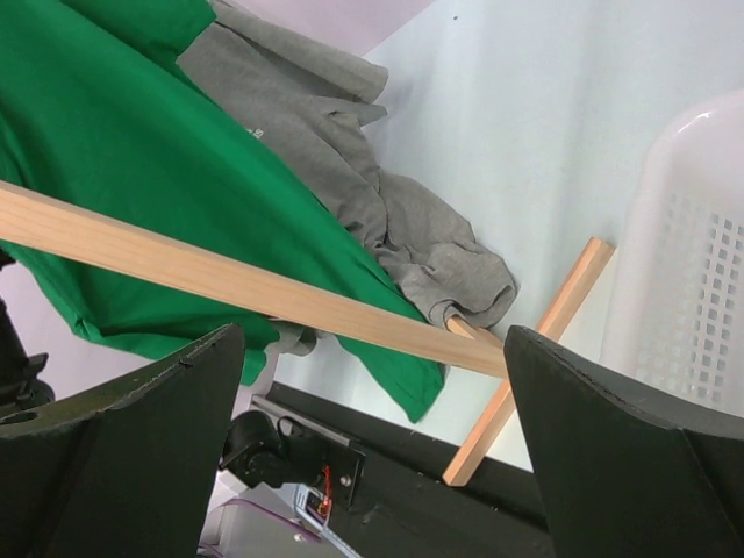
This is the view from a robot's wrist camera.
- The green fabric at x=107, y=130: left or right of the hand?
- left
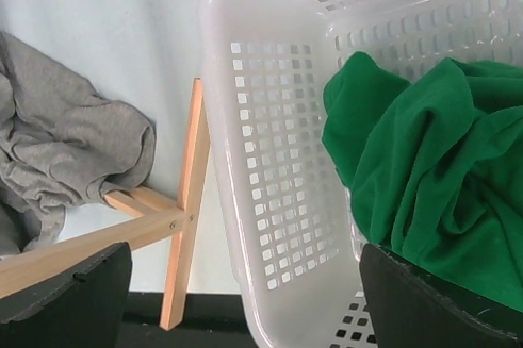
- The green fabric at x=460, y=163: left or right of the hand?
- right
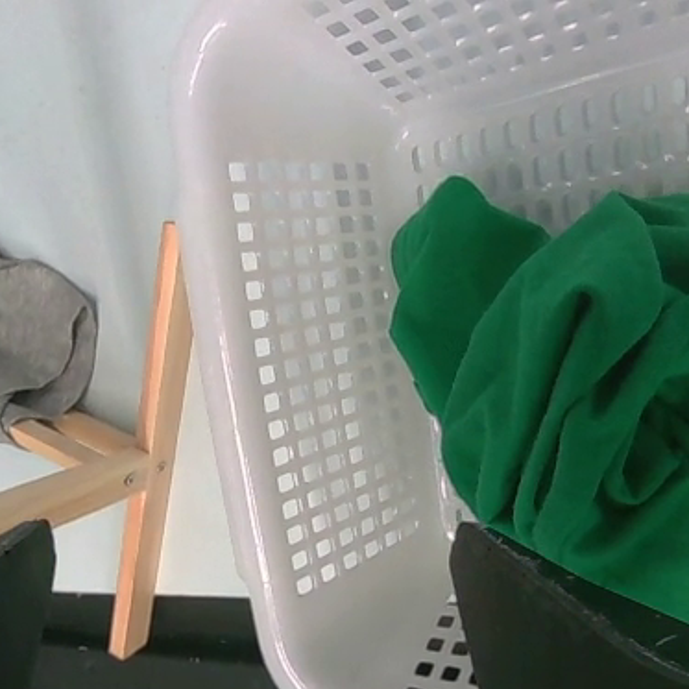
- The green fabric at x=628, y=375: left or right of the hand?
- right
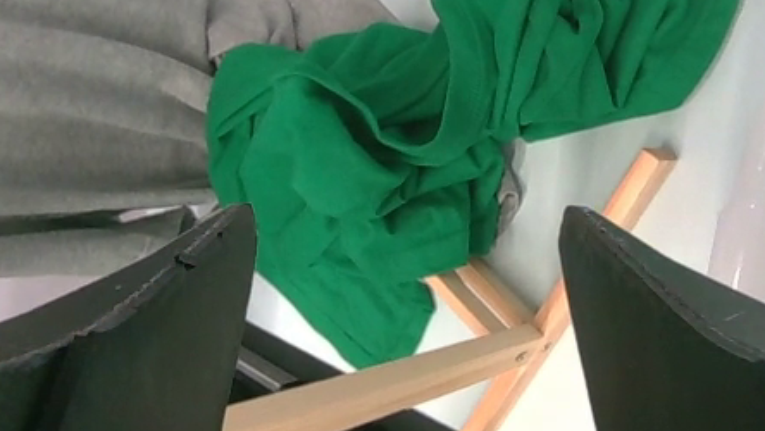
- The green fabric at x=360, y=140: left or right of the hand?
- left
